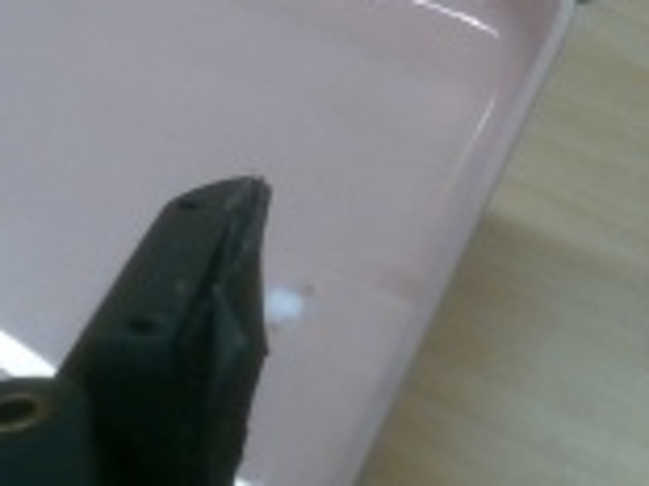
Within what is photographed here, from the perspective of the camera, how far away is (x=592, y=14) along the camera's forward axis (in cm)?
26.6

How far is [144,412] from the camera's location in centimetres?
7.2

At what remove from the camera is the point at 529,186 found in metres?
0.250

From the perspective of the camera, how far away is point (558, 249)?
0.242 metres

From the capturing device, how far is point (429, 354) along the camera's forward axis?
0.239 meters

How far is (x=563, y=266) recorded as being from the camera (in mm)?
241
